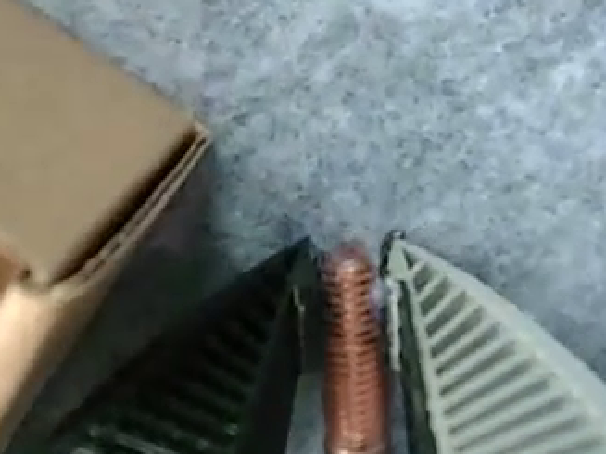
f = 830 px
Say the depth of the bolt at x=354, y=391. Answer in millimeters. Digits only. 120
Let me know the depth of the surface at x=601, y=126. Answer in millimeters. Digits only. 107
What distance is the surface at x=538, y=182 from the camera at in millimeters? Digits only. 112
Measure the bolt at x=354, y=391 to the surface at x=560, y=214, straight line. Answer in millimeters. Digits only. 38
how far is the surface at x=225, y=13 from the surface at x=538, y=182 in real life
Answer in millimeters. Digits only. 48
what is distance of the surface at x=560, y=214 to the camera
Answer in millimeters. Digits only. 113
